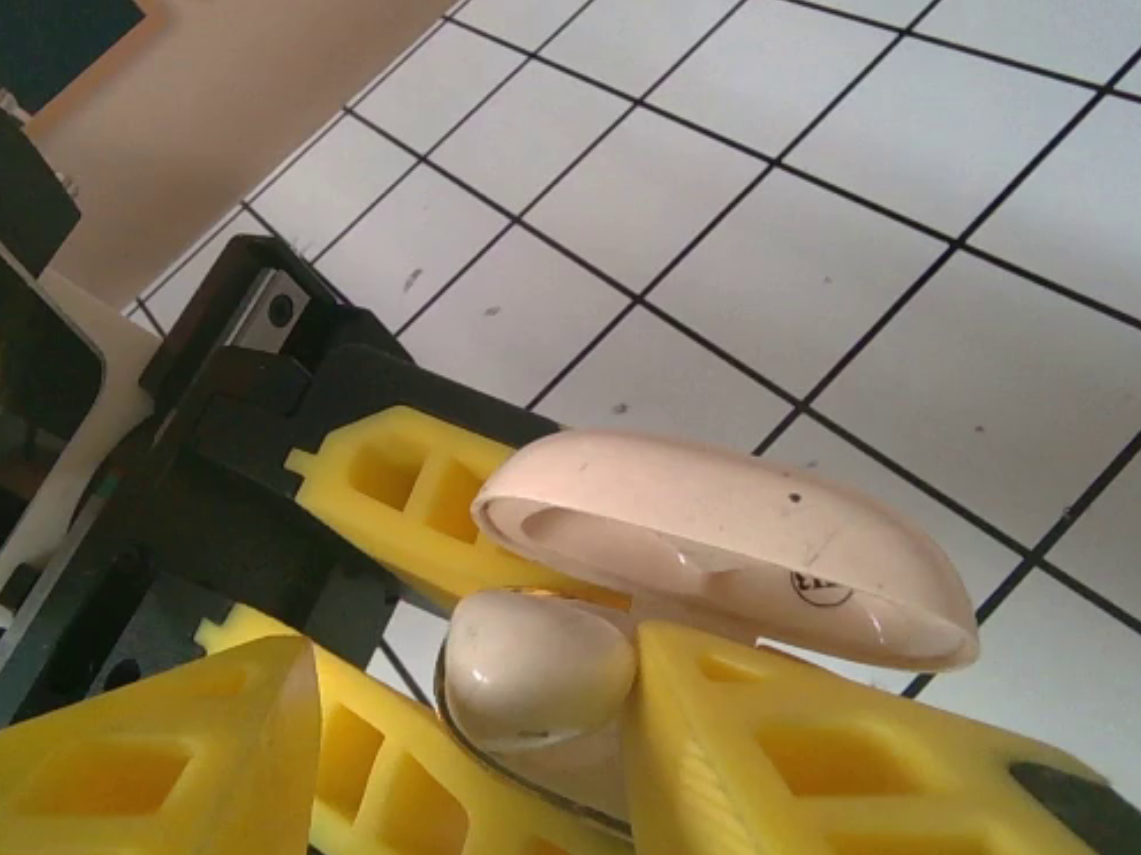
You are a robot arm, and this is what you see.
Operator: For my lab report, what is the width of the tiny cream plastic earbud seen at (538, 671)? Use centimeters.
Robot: approx. 1.8 cm
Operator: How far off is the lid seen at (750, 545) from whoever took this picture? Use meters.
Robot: approx. 0.089 m
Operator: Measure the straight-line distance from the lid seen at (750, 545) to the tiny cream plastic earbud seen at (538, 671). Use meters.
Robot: approx. 0.025 m
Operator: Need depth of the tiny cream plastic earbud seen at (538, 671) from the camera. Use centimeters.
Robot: approx. 8.1 cm
